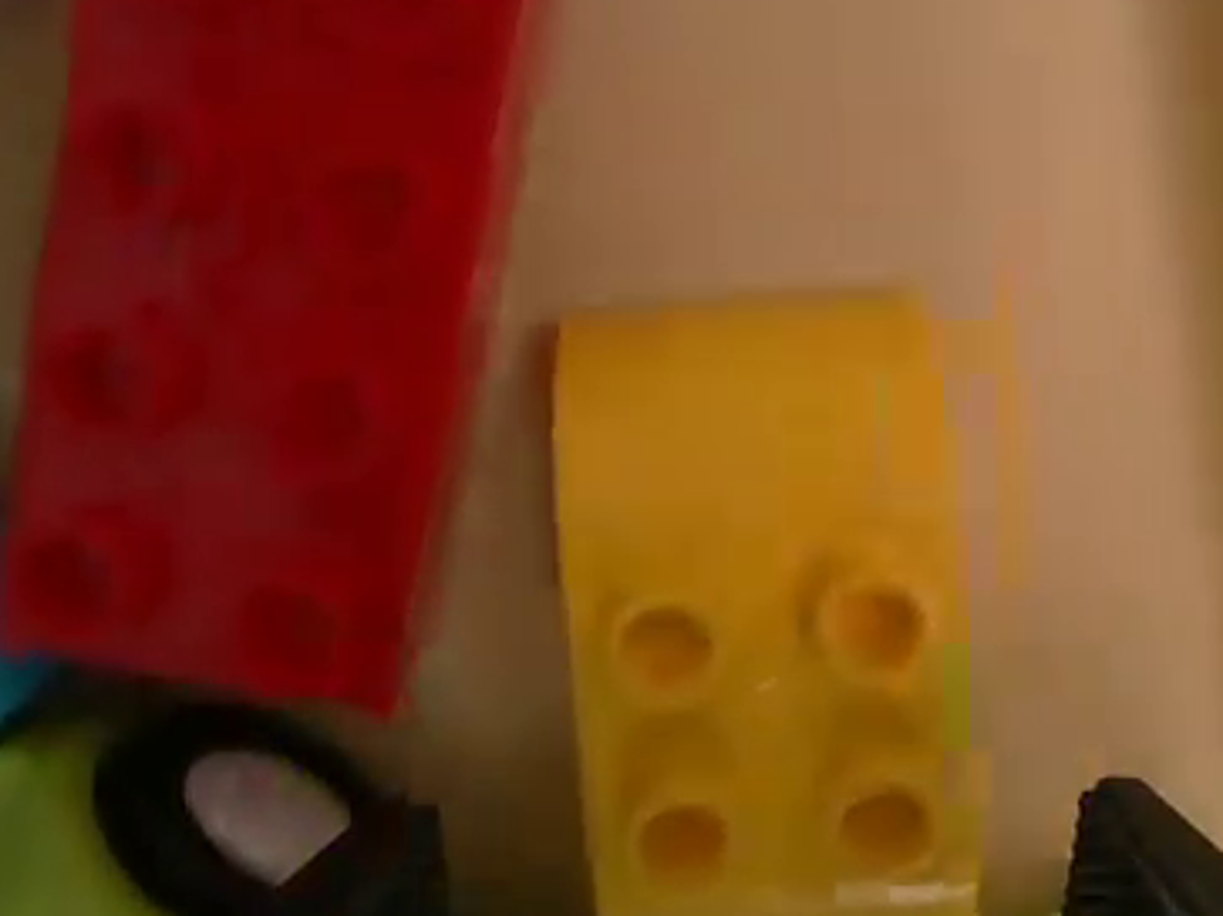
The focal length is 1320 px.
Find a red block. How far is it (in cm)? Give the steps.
Position in the image: (257, 257)
Endpoints: (46, 239), (490, 302)
Size in pixels = √((490 − 46)² + (302 − 239)²) = 448 px
Actual size ≈ 3.3 cm
Distance from the camera = focal length × actual size / size in pixels = 1320 × 3.3 / 448 = 9.7 cm
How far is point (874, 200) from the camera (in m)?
0.121
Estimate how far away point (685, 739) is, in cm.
10.7
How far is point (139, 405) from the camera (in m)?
0.100
